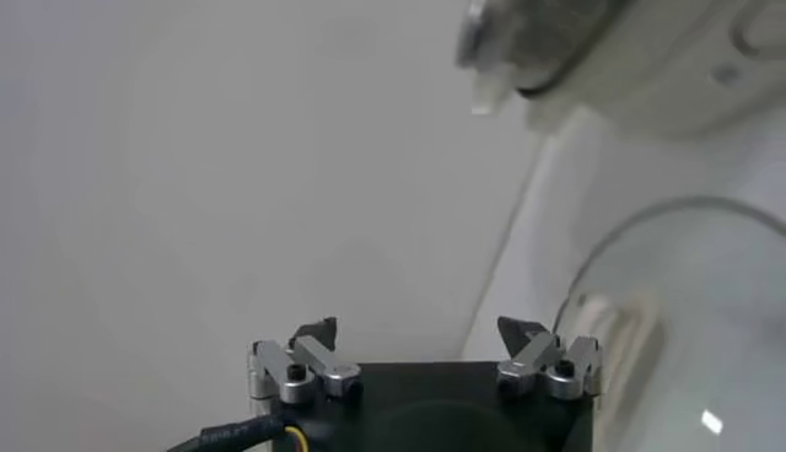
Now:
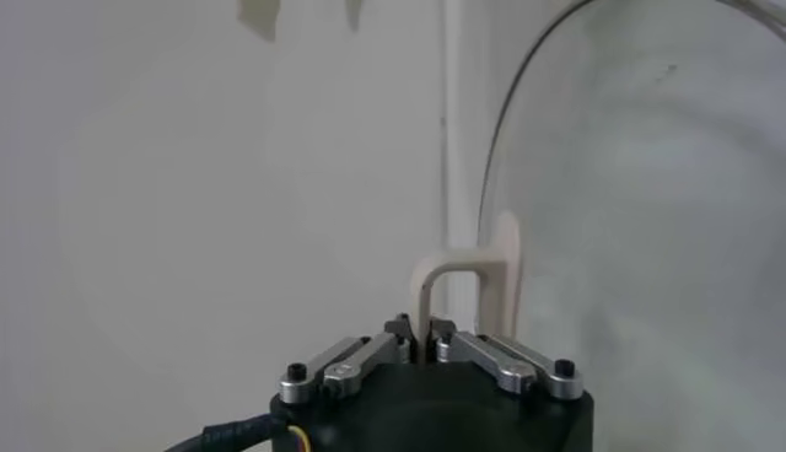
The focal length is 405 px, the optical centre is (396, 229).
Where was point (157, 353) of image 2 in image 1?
[234, 278]
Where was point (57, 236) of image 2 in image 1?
[201, 160]
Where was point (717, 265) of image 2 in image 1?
[712, 352]
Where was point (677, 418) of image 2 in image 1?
[660, 427]
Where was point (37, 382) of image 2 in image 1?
[133, 265]
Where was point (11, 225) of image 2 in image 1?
[172, 139]
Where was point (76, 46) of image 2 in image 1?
[283, 30]
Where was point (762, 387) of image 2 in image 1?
[714, 415]
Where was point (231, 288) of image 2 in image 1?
[313, 250]
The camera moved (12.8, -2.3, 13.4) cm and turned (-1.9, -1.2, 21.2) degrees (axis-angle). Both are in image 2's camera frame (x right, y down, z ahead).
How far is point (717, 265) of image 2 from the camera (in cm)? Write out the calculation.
Same point in image 1: (712, 352)
Lens distortion: small
Corrected for the turn = (712, 352) rotated by (1.9, 1.2, -21.2) degrees = (745, 215)
Shift in y = 215 − 265 = -50 px
Pixels from centre = 215 − 229 = -14 px
Depth = (focal length × move down − pixels from centre × move ahead) ÷ shift = (405 × (-2.3) − (-14) × 13.4) ÷ (-50) = (-931.5 − (-187.6)) ÷ (-50) = -743.9 ÷ (-50) = 14.9 cm
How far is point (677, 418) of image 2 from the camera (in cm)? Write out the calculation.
Same point in image 1: (660, 427)
Lens distortion: small
Corrected for the turn = (660, 427) rotated by (1.9, 1.2, -21.2) degrees = (721, 304)
Shift in y = 304 − 418 = -114 px
Pixels from centre = 304 − 229 = 75 px
Depth = (focal length × move down − pixels from centre × move ahead) ÷ shift = (405 × (-2.3) − 75 × 13.4) ÷ (-114) = (-931.5 − 1005) ÷ (-114) = -1936.5 ÷ (-114) = 17.0 cm
